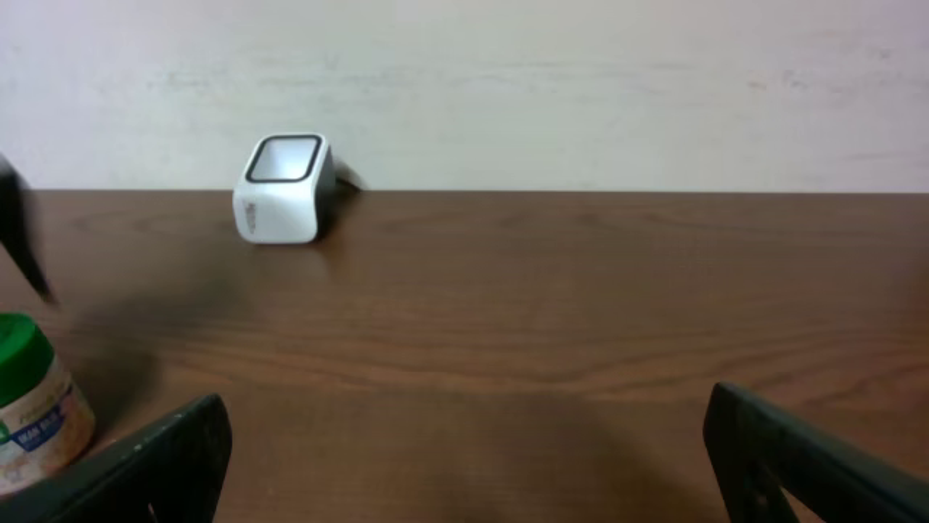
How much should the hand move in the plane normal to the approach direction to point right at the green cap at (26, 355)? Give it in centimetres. 23.3 left and 7.9 down
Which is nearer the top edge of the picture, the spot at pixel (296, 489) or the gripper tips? the gripper tips
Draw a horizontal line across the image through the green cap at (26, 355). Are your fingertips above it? no
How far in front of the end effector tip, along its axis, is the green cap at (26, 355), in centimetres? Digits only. 13.2
